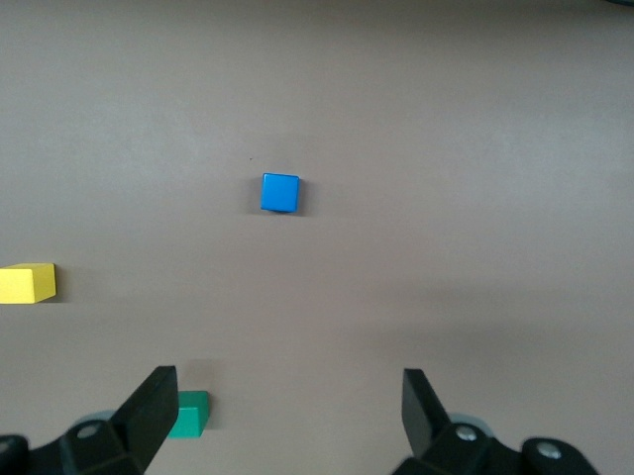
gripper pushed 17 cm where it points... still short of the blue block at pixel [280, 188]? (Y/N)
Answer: Y
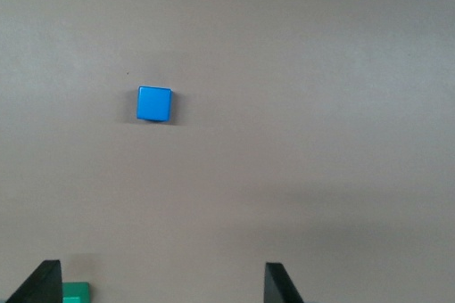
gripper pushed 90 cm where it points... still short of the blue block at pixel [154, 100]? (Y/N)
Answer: N
